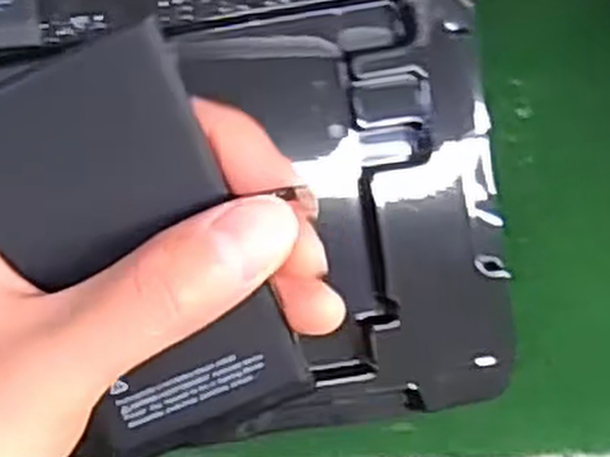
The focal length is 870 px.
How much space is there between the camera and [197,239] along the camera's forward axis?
171 millimetres

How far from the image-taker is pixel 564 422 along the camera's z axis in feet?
1.127

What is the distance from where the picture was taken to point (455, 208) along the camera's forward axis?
0.959 feet

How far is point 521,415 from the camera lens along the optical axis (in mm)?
338

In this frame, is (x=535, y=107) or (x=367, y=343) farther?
(x=535, y=107)

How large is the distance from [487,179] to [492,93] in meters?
0.038

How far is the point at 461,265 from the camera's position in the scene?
295 millimetres

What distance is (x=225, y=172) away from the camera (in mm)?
180

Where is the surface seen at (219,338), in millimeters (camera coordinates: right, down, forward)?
(-20, 25, 199)

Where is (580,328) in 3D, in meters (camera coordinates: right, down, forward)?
(0.091, 0.034, 0.342)

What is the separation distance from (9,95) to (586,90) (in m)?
0.226

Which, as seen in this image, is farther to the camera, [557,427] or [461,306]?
[557,427]

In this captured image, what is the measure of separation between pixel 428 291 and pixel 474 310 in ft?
0.052

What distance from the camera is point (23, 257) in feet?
0.565

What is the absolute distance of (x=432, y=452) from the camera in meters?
0.331

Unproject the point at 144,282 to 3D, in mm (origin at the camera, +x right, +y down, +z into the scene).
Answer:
(-30, 10, 164)

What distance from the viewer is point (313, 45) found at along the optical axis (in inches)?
11.45

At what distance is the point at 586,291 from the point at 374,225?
0.300 ft

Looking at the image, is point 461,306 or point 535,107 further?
point 535,107

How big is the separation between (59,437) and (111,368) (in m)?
0.019
